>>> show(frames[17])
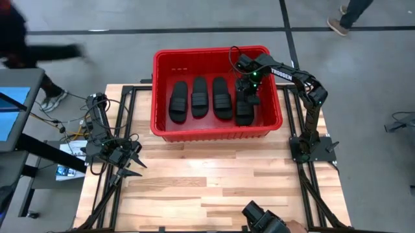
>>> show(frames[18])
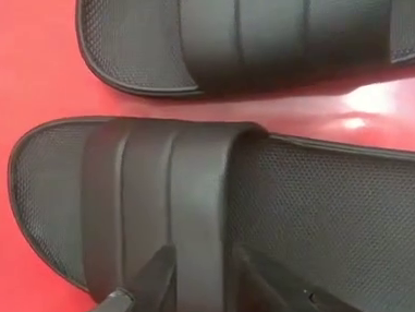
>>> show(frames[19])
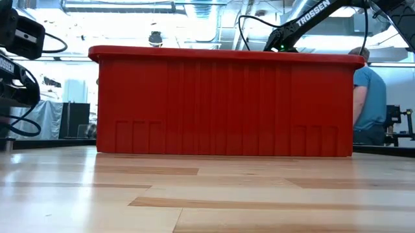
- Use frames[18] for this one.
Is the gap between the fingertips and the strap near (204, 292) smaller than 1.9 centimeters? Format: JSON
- {"answer": false}
